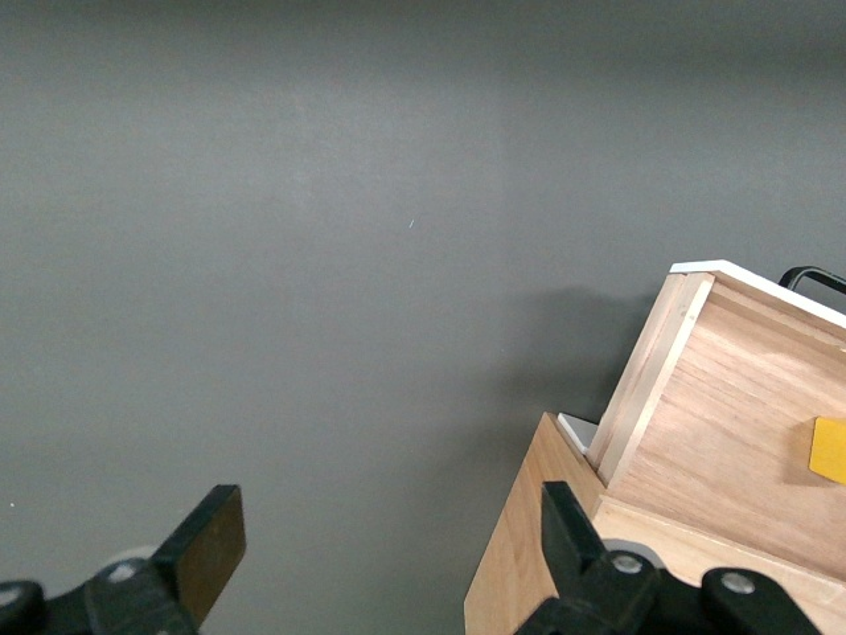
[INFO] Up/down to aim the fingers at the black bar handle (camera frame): Up
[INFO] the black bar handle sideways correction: Right: 304 millimetres
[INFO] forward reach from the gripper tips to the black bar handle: 250 millimetres
